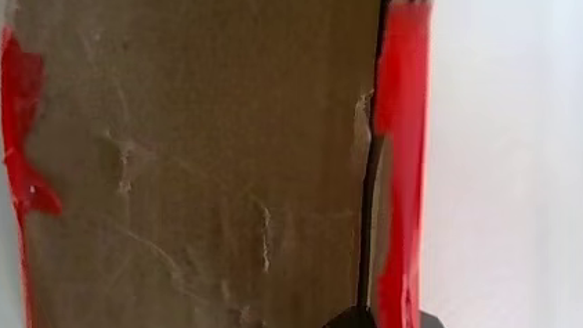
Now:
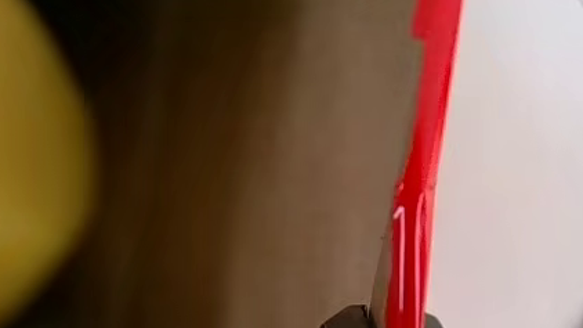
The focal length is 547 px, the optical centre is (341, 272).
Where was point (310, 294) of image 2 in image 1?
out of view
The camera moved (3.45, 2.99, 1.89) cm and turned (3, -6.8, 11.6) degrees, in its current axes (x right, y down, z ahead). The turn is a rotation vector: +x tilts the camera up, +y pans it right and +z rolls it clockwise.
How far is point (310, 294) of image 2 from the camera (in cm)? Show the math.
In image 1: out of view, so can't triangulate
Depth ≈ 14.1 cm
